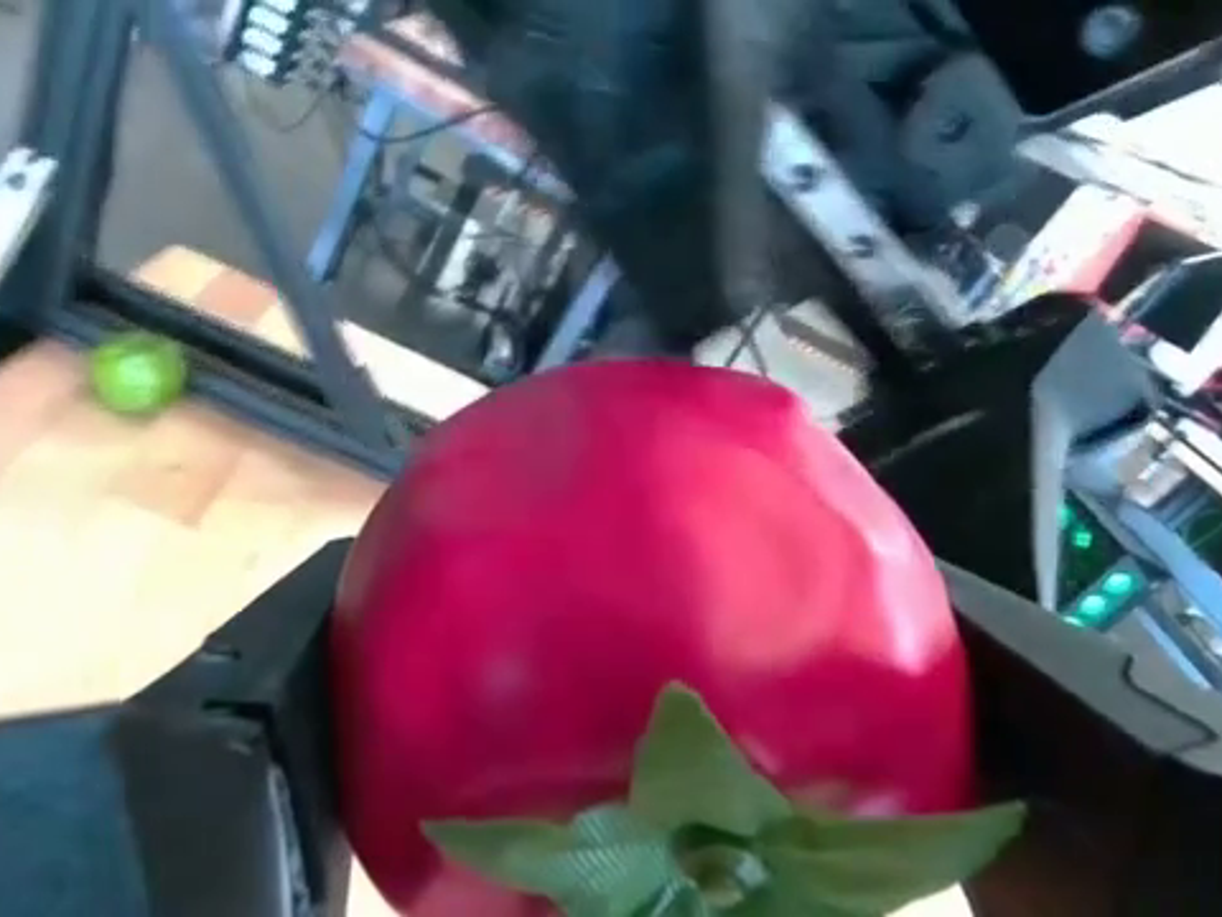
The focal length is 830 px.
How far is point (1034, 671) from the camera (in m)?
0.08
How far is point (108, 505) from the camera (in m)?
0.43
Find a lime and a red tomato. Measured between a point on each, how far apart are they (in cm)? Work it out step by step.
Lime: at (141, 368), depth ≈ 48.1 cm
Red tomato: at (632, 536), depth ≈ 7.2 cm
Offset across the image ≈ 26.1 cm
Depth offset = 48.1 − 7.2 = 40.9 cm
Distance = √(offset across the image² + depth offset²) = √(26.1² + 40.9²) = 48.5 cm
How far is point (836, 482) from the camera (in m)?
0.08
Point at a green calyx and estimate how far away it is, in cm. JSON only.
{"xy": [706, 849], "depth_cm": 6.6}
